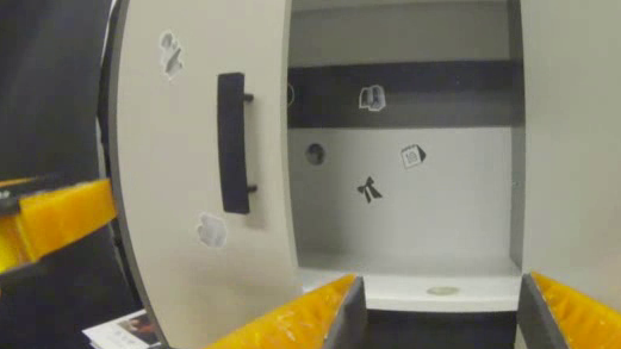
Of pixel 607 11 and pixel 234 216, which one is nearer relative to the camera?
pixel 607 11

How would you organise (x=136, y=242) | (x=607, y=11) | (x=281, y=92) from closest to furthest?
(x=607, y=11) < (x=281, y=92) < (x=136, y=242)

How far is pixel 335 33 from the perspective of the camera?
601 mm

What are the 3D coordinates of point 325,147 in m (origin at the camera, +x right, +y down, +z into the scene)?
(0.026, -0.052, 0.642)

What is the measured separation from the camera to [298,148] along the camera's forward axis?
66.2 centimetres

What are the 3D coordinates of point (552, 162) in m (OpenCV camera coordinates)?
(0.158, -0.006, 0.215)

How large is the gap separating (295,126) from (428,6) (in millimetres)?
319

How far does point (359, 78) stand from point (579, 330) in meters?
0.561

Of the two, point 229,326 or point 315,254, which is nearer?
point 229,326

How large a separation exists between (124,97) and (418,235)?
1.640 ft

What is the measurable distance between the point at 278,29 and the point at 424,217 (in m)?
0.402

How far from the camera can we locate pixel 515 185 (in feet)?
1.615

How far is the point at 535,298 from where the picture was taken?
0.119 m

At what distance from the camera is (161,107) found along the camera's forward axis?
16.96 inches

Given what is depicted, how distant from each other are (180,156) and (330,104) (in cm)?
29.2

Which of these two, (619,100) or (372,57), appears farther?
(372,57)

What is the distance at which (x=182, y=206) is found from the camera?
1.459 ft

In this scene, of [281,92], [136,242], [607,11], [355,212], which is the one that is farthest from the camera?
[355,212]

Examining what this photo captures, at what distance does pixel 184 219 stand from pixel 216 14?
26.6 centimetres

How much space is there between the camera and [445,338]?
0.527m

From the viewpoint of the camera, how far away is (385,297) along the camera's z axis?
0.418m

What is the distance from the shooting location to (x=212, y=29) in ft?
1.293

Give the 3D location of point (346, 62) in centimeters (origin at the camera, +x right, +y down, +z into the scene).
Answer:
(5.3, -20.7, 60.3)
